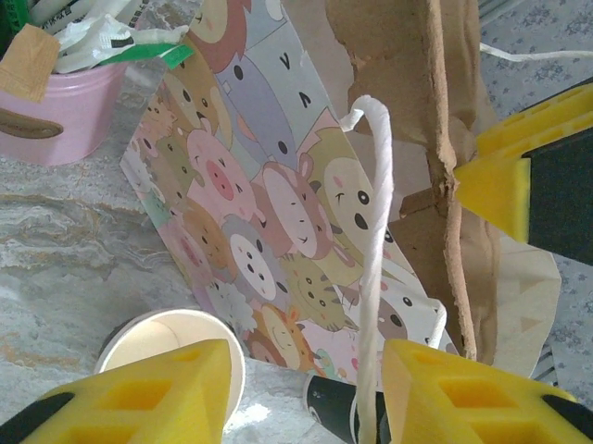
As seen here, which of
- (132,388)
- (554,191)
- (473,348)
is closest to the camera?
(132,388)

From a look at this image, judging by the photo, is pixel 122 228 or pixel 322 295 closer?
pixel 322 295

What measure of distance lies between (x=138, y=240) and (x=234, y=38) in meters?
0.248

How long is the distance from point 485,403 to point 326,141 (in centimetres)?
9.6

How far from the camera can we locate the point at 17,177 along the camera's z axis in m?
0.292

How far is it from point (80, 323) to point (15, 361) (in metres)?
0.048

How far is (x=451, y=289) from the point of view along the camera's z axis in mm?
146

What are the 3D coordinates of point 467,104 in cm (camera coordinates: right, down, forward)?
(8.8, -6.3, 19.2)

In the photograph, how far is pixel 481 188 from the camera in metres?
0.147

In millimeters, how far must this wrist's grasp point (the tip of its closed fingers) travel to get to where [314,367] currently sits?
166

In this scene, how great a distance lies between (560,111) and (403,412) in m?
0.151

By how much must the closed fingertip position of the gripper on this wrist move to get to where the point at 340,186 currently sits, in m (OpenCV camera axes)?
(0.014, -0.049, 0.051)

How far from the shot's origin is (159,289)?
1.113 ft

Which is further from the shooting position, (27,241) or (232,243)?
(27,241)

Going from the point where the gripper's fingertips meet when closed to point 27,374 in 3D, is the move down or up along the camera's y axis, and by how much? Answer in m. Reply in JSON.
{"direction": "down", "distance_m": 0.082}

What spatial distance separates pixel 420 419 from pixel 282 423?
1.214 feet

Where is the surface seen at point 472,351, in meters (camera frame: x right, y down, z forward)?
(0.071, 0.053, 0.149)

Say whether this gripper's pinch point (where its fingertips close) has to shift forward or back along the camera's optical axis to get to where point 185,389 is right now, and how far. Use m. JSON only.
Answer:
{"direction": "back", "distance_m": 0.028}

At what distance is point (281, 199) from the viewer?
180 mm

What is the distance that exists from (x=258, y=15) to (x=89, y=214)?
10.38 inches

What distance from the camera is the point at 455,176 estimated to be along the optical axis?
0.156 metres

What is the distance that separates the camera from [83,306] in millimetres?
304

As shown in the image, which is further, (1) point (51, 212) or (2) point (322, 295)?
(1) point (51, 212)

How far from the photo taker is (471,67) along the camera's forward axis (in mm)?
190

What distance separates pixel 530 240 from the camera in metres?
0.139

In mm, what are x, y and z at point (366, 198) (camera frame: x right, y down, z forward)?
(25, -9, 137)

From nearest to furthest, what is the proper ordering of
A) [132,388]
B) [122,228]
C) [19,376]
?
[132,388] → [19,376] → [122,228]
